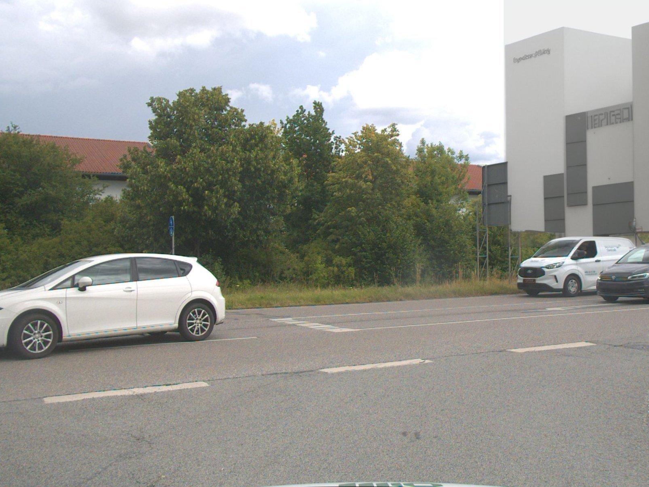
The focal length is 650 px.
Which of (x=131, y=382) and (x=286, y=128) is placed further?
(x=286, y=128)

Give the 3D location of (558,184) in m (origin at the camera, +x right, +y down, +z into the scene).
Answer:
(14.04, -3.35, 38.73)

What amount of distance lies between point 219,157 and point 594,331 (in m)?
18.2

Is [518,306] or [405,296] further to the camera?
[405,296]

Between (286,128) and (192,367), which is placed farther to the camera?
(286,128)

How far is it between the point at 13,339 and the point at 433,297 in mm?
14692

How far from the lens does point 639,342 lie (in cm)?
966

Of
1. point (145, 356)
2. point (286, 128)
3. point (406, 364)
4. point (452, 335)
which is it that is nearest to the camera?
point (406, 364)

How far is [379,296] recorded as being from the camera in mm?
21070

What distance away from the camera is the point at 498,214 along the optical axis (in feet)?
86.4

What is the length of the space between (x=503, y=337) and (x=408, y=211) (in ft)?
77.7

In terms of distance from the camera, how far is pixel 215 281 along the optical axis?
11441 mm

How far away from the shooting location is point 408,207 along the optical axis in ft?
116

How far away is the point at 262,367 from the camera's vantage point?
813cm

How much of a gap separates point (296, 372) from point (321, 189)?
2811cm

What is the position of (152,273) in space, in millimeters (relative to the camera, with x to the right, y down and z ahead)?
(-2854, 473, 11061)

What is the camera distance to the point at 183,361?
895cm

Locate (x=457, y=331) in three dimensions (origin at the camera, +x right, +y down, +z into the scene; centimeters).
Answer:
(237, 149, 1156)

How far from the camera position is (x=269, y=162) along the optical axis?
2699 centimetres

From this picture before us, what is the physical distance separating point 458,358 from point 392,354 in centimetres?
89

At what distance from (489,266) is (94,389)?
28.1 meters

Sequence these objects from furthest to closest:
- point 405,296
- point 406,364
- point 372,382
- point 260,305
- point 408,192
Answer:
point 408,192, point 405,296, point 260,305, point 406,364, point 372,382

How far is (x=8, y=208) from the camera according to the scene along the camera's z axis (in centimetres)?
3035
